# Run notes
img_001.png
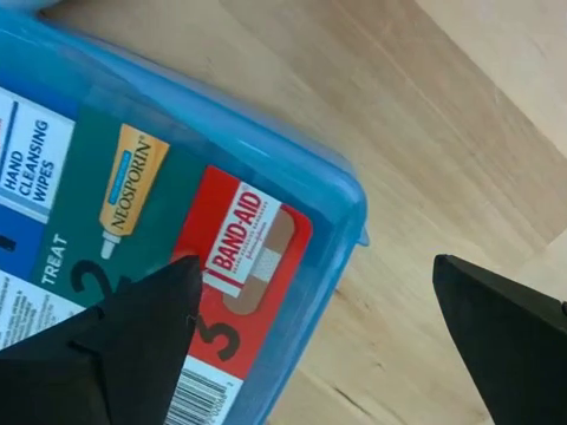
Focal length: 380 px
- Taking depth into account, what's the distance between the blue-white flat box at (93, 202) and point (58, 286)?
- around 0.031 metres
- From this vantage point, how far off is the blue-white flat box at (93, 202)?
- around 0.112 metres
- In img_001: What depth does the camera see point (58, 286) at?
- around 0.120 metres
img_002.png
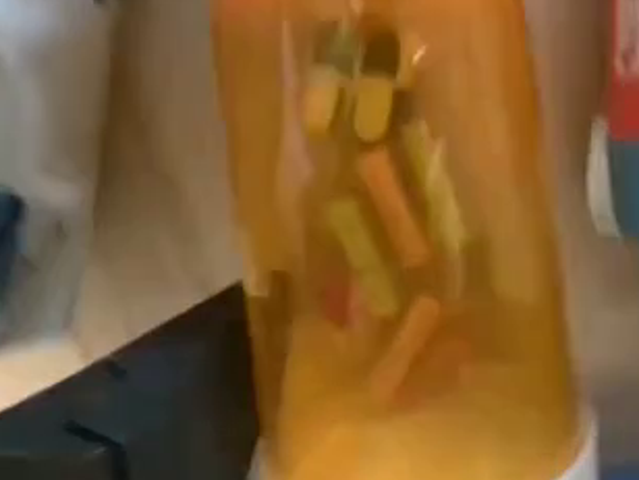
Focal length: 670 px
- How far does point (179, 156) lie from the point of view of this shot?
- around 0.110 metres
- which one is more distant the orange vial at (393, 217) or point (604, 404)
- point (604, 404)
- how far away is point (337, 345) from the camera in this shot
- around 0.078 metres
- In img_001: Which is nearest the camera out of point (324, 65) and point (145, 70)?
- point (145, 70)
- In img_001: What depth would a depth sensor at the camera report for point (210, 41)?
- around 0.137 metres
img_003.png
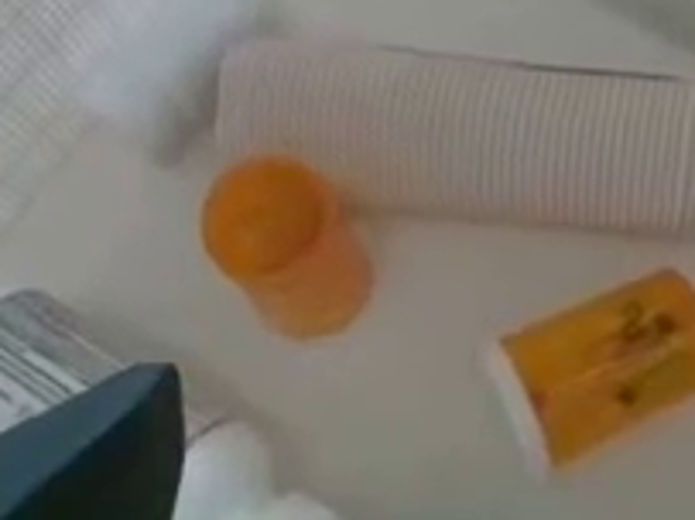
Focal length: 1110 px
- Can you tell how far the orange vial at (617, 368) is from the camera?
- around 0.334 metres
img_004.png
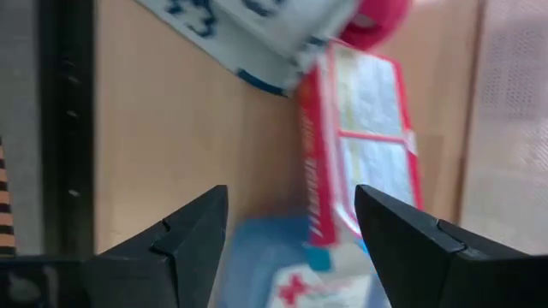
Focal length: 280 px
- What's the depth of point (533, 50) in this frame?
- around 0.218 metres
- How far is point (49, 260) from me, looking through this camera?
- around 0.034 metres
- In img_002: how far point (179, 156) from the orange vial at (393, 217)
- around 0.047 metres
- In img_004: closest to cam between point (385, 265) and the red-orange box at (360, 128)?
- point (385, 265)
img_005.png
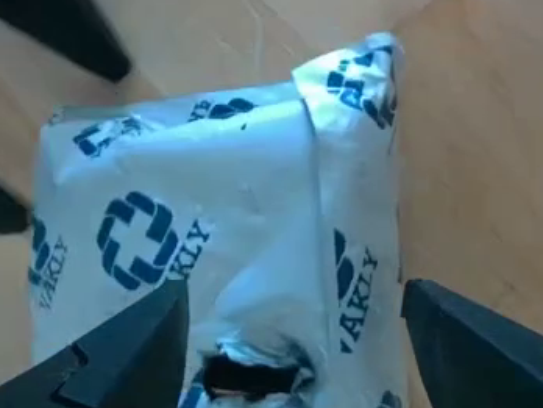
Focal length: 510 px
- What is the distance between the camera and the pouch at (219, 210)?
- around 0.124 metres
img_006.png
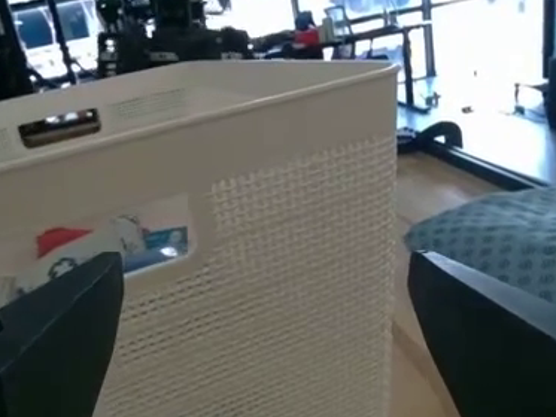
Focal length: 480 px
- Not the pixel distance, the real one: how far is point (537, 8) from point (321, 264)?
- around 4.234 metres
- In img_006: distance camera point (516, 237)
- around 0.442 metres
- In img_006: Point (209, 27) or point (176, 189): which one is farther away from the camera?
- point (209, 27)
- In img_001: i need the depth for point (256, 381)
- around 0.123 metres
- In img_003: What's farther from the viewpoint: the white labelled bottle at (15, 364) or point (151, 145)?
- point (151, 145)
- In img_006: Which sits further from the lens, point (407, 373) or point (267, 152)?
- point (407, 373)
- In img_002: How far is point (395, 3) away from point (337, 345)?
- around 0.038 metres
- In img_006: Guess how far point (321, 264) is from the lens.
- around 0.213 metres
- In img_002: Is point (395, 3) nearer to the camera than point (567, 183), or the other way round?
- point (395, 3)
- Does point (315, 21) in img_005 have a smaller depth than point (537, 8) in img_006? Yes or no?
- yes
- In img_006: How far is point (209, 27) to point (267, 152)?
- around 0.467 metres
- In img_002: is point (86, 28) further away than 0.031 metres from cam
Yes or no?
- yes
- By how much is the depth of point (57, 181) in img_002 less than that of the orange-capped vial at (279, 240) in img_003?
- 0.270 metres
